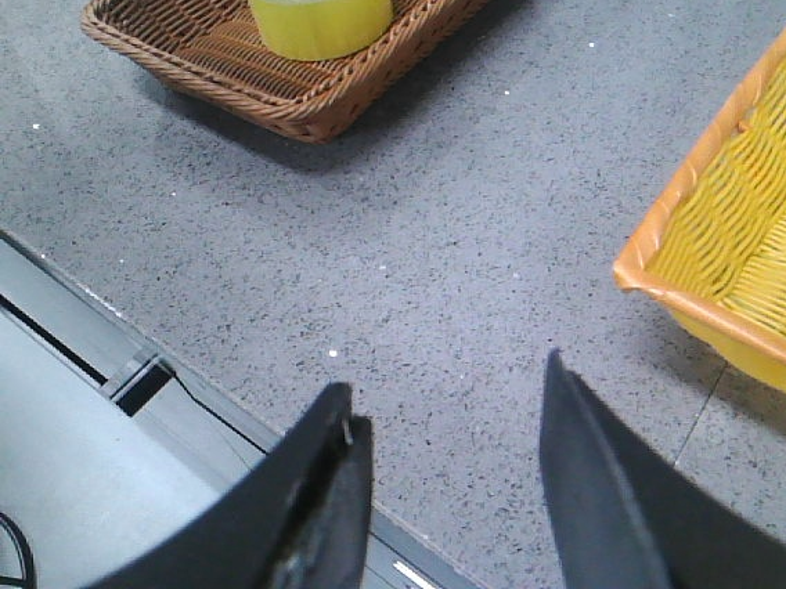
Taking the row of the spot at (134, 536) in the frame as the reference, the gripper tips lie above it.
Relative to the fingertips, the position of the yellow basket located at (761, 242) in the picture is higher.
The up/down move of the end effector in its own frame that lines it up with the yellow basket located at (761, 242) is 6.2 cm down.
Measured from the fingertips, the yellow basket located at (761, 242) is 31.4 cm away.
